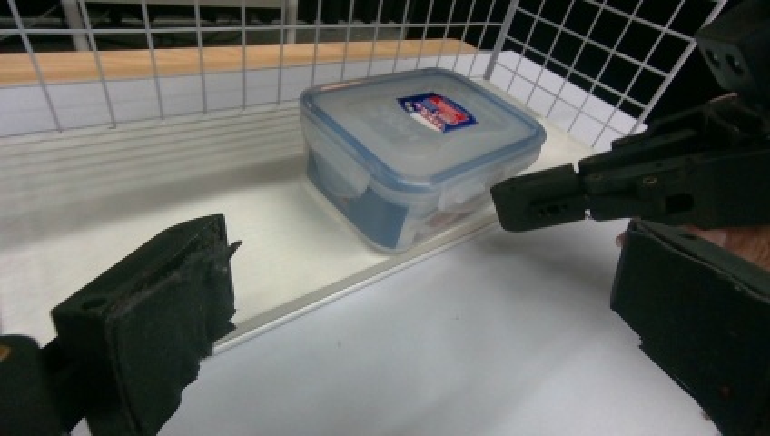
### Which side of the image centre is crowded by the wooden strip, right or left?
Left

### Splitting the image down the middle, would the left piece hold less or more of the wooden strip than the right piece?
More

